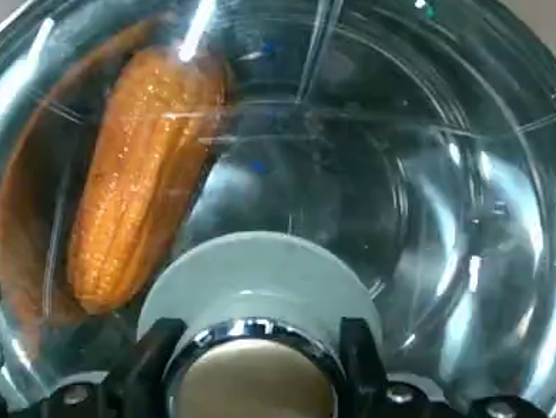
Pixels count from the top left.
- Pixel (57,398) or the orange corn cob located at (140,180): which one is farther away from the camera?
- the orange corn cob located at (140,180)
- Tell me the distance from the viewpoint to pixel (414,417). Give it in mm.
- 102 millimeters
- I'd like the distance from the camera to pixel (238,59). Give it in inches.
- 8.7 inches
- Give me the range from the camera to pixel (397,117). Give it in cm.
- 22.6 centimeters
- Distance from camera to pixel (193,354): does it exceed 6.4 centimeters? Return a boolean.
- true
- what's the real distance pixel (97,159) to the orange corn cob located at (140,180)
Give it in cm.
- 1.9 centimeters
